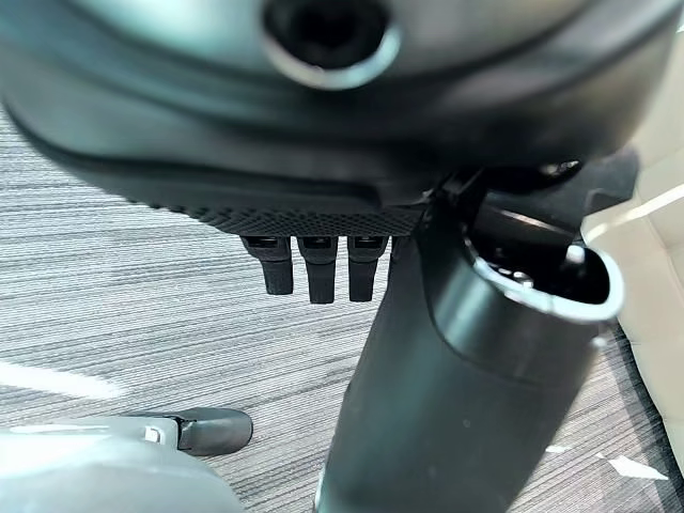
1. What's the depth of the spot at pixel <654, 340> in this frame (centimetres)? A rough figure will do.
about 77 centimetres
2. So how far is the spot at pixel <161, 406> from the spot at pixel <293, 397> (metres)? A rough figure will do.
about 0.20 metres
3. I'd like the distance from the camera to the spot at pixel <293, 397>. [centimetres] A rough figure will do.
about 57 centimetres
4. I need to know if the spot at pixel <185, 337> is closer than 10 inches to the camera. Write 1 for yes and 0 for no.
0
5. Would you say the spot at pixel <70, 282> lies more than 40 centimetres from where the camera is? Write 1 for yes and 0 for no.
1
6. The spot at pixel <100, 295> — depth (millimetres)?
about 521 millimetres
